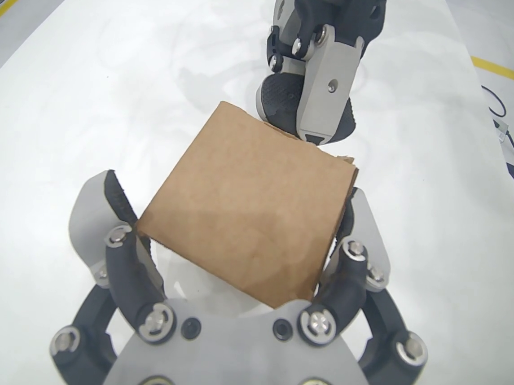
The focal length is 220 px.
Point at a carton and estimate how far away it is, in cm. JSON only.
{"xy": [252, 206], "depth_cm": 10.1}
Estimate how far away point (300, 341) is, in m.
0.06
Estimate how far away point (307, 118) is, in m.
0.12
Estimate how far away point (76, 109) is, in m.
0.21
